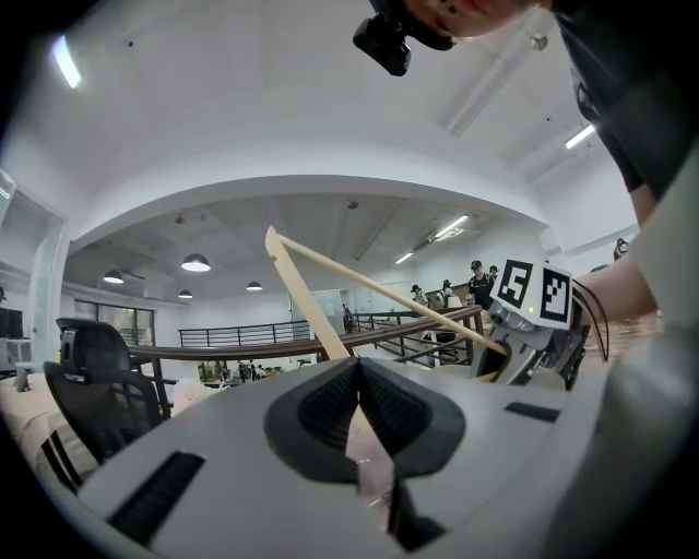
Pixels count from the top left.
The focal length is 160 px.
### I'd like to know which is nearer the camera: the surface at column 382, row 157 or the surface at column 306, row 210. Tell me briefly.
The surface at column 382, row 157.

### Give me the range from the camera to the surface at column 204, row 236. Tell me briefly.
Estimated at 3.08m.

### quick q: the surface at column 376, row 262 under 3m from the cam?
No

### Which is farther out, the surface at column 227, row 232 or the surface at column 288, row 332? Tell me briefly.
That's the surface at column 288, row 332.

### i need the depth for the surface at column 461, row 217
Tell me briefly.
3.70m, roughly.

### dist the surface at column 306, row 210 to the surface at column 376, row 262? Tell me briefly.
I get 3.14m.

